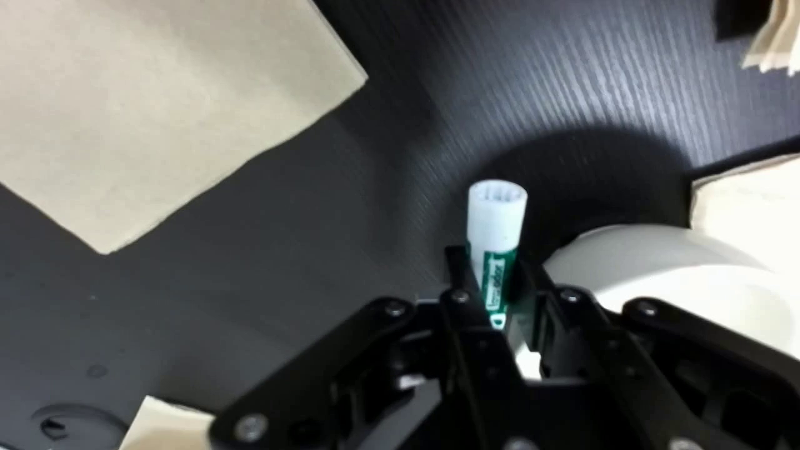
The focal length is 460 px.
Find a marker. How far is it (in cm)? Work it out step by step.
Pixel: (498, 197)
Edges: (467, 249), (515, 257)
Size in pixels = √((515 - 467)² + (257 - 249)²) = 49 px
Real size ≈ 1.6 cm
Depth = focal length × real size / size in pixels = 460 × 1.6 / 49 = 15.0 cm
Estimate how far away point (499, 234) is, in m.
0.149
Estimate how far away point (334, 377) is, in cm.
9.5
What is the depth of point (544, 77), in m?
0.179
